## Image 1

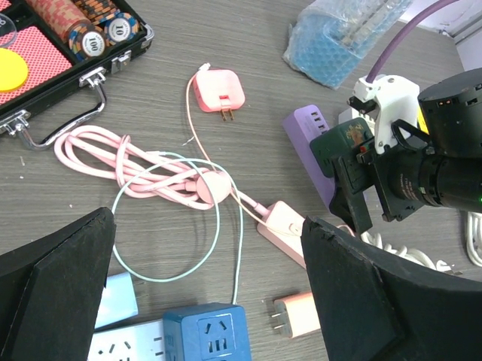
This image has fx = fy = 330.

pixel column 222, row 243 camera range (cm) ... 38.7
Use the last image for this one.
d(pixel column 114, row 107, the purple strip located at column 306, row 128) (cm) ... 25.2
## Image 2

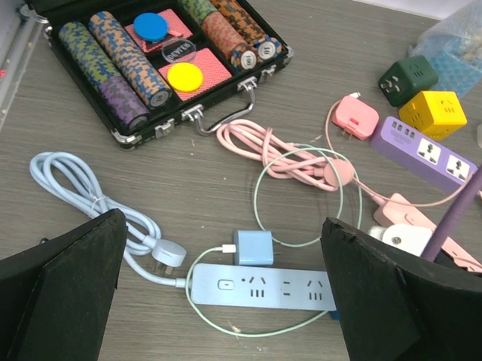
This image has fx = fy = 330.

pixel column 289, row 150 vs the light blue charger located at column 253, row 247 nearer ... light blue charger located at column 253, row 247
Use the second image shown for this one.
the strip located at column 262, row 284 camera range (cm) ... 37.2
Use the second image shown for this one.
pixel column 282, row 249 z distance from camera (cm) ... 42.1
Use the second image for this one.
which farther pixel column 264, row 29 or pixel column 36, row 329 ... pixel column 264, row 29
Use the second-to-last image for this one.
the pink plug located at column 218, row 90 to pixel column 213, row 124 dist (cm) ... 4.6
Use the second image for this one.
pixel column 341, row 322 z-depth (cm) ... 12.3
